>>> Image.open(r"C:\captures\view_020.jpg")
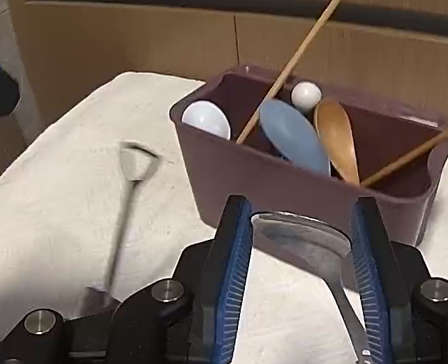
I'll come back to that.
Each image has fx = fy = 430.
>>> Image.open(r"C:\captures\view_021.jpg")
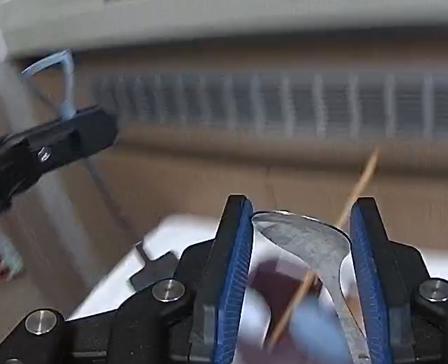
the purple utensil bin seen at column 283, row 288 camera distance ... 37 centimetres
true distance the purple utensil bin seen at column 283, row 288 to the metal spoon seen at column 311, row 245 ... 25 centimetres
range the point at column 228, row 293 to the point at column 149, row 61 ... 49 centimetres
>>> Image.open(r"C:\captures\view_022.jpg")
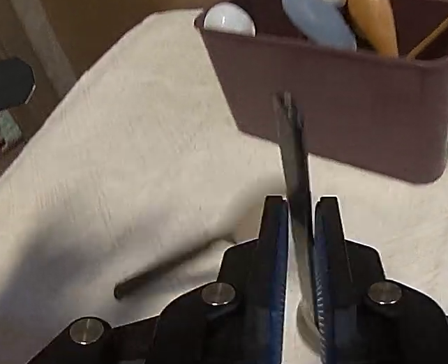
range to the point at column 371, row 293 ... 8 centimetres
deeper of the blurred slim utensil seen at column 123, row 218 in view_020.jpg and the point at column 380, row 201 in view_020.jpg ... the blurred slim utensil seen at column 123, row 218 in view_020.jpg
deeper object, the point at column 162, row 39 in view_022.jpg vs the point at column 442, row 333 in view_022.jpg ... the point at column 162, row 39 in view_022.jpg
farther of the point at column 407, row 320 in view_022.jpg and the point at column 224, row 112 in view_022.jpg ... the point at column 224, row 112 in view_022.jpg
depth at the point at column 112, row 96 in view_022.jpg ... 46 centimetres
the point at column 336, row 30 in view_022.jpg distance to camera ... 25 centimetres
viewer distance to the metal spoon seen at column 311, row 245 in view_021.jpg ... 13 centimetres
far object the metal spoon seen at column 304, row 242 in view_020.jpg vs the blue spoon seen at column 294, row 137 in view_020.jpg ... the blue spoon
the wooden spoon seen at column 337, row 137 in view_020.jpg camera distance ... 29 centimetres
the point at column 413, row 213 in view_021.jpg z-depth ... 44 centimetres
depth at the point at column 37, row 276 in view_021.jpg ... 91 centimetres
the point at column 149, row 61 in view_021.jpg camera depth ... 53 centimetres
